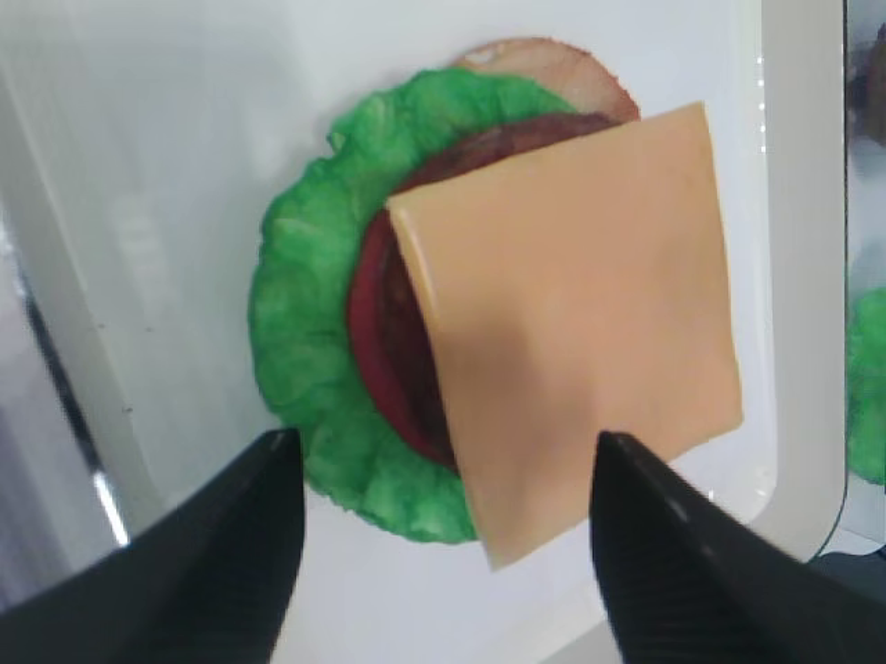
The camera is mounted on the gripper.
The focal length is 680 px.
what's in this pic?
A wrist-camera view of a gripper over a stack of what look like toy sandwich pieces, with an orange square slice on top of a dark red-brown round piece and green lettuce, on a white tray.
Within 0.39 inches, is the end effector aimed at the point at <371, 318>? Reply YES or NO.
NO
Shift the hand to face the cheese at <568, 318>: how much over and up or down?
Right by 1.1 inches and up by 0.4 inches
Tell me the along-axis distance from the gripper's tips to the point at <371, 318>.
Approximately 1.4 inches
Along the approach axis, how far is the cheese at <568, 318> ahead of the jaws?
Approximately 1.5 inches
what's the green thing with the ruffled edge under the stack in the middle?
A lettuce leaf, likely a toy
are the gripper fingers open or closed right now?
The fingers are open, with a gap between them.
